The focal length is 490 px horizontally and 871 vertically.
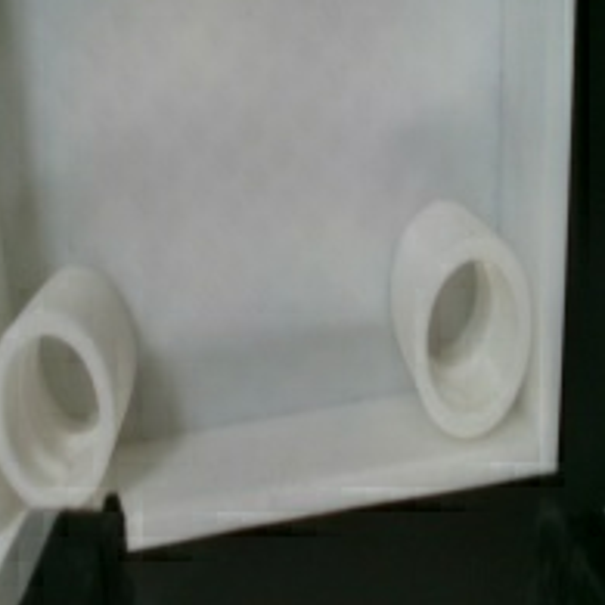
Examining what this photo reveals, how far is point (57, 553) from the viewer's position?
0.239 feet

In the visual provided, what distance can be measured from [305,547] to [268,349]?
46 mm

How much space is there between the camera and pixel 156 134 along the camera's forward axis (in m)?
0.141

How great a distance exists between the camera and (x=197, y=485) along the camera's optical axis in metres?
0.141

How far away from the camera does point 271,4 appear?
138mm

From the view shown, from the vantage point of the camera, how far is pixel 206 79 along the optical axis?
5.50 inches

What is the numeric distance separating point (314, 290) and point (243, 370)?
27 millimetres

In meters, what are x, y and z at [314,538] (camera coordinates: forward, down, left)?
(0.174, 0.047, -0.004)

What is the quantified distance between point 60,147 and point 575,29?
0.154 metres

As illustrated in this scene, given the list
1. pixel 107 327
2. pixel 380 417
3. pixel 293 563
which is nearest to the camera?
pixel 107 327

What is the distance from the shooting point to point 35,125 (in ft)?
0.453

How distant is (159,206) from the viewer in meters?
0.145

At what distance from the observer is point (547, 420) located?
138 mm

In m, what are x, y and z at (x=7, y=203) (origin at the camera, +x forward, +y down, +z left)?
(0.141, -0.016, 0.085)

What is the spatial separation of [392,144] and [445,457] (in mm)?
54

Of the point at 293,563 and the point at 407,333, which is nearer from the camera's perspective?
the point at 407,333

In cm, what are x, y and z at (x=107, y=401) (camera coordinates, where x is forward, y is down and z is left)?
(12.8, 1.5, 5.1)

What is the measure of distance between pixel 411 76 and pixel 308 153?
33mm

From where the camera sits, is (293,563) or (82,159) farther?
(293,563)

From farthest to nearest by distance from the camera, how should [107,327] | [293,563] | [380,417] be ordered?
[293,563] → [380,417] → [107,327]

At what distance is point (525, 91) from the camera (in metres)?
0.139

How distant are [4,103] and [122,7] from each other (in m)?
0.037
